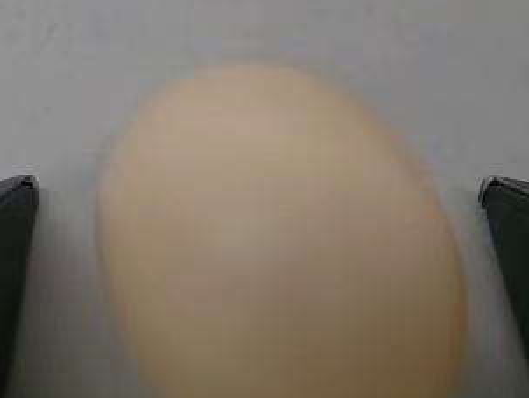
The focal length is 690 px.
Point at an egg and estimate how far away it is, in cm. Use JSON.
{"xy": [282, 269], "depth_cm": 7.5}
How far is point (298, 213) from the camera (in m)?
0.078
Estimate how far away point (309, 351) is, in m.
0.072
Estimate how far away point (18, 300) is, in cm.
9.0
